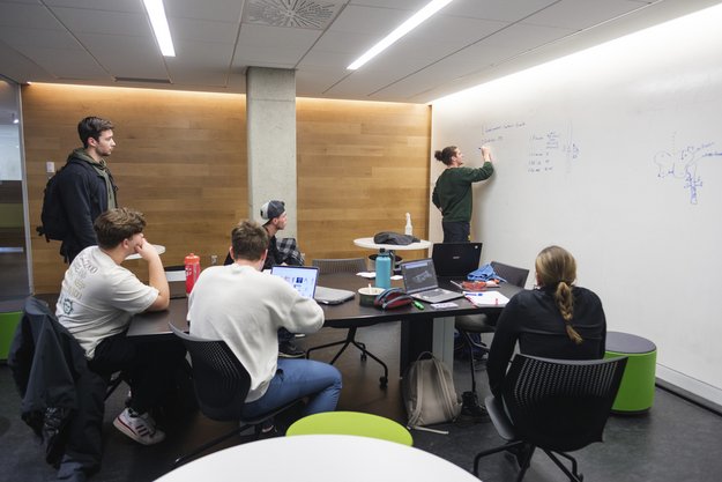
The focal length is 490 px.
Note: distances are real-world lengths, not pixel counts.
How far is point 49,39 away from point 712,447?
531 cm

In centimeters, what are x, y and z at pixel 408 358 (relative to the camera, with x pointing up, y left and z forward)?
(-81, -33, 339)

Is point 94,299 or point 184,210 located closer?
point 94,299

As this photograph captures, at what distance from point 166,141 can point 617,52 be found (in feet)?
16.7

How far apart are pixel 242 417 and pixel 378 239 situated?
10.1ft

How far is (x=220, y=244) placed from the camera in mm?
6582

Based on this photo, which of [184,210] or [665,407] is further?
[184,210]

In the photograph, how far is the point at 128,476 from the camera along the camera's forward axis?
7.95 ft

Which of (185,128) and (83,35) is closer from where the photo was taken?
(83,35)

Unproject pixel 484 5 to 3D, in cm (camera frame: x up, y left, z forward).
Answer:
(145, -76, 302)

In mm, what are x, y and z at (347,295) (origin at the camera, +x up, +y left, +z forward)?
(-316, 81, 2854)

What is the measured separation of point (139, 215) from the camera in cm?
257

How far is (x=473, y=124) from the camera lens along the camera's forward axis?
19.4 feet

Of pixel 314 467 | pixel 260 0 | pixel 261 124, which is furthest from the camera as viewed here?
pixel 261 124

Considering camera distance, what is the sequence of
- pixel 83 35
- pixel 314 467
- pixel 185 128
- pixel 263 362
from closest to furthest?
pixel 314 467 → pixel 263 362 → pixel 83 35 → pixel 185 128

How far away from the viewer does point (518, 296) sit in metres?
2.12

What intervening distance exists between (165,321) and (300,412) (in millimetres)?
853

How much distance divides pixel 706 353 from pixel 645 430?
81 cm

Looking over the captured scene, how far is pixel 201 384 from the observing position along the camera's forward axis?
7.08ft

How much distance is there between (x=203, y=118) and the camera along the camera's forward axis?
6.32 metres

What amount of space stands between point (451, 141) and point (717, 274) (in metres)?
3.80

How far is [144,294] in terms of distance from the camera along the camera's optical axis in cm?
244

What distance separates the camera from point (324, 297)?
2.80 m
